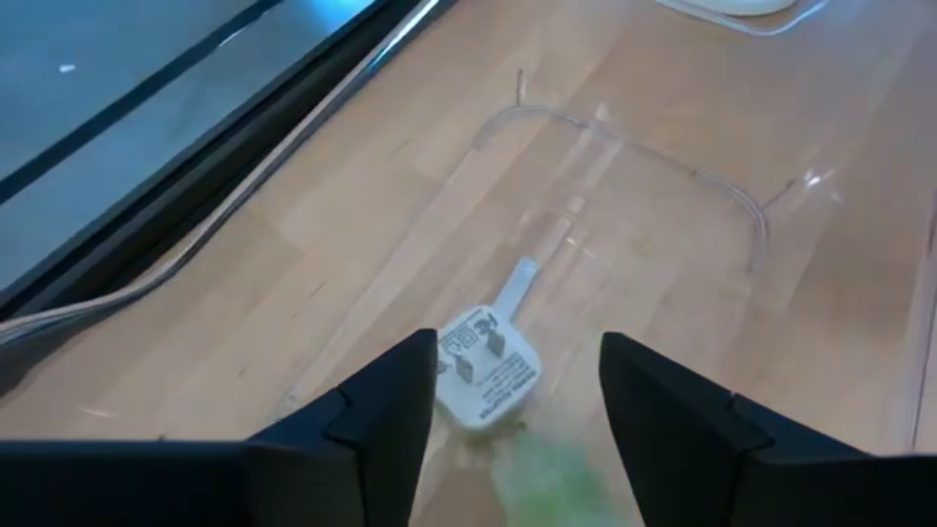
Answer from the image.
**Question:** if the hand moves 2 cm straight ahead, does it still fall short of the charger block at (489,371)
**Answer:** yes

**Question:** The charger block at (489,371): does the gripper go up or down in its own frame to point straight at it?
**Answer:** down

